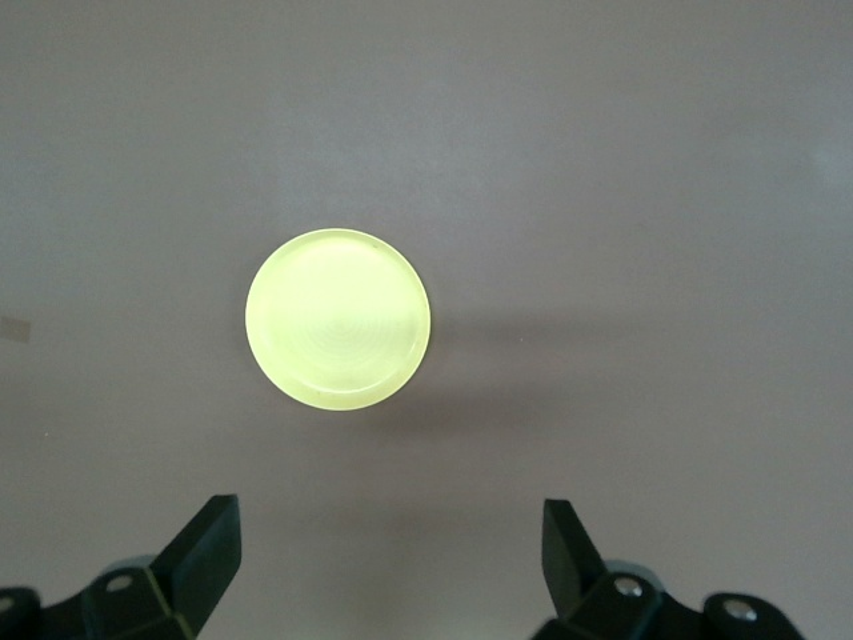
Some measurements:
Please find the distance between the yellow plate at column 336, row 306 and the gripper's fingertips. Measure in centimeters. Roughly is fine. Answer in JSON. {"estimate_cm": 38}
